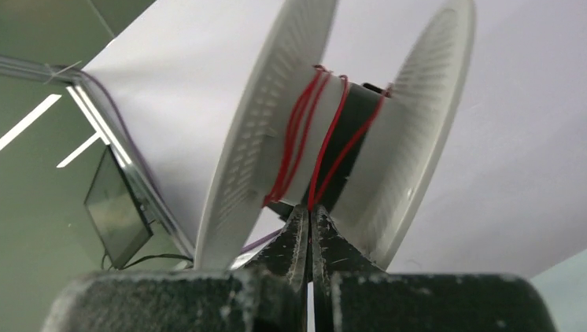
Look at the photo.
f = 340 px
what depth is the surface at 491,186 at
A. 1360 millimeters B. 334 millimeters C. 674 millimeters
C.
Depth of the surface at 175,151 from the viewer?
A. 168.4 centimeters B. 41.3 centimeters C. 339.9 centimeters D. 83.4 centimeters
D.
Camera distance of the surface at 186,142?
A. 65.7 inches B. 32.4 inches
B.
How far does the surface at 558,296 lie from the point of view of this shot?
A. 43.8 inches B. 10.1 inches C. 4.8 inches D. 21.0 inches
D.
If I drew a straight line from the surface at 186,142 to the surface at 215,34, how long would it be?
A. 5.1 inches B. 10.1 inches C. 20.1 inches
B.
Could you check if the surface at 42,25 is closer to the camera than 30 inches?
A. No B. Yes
A.
